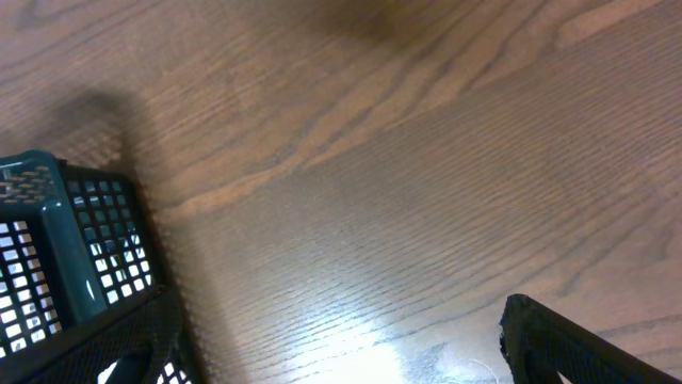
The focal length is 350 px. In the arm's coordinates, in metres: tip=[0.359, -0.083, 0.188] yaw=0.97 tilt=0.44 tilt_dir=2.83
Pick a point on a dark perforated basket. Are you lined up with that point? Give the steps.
Dark perforated basket: pixel (88, 256)
Where the gripper would land: (370, 229)
Gap right in the picture ~ -0.190 m
Gap up in the picture ~ -0.013 m
Picture right, in the arm's axes = (cos(yaw), sin(yaw)) = (cos(0.97), sin(0.97)) = (0.565, 0.825)
Picture up, in the arm's axes = (-sin(yaw), cos(yaw)) = (-0.825, 0.565)
Move = gap right * picture right + gap up * picture up = -0.190 * (0.565, 0.825) + (-0.013) * (-0.825, 0.565) = (-0.097, -0.164) m
Target = tip + move = (0.359, -0.083) + (-0.097, -0.164) = (0.262, -0.247) m
Length of the move = sqrt((-0.097)**2 + (-0.164)**2) = 0.191 m
Lined up (within 0.02 m)? 0.191 >= 0.02, so no
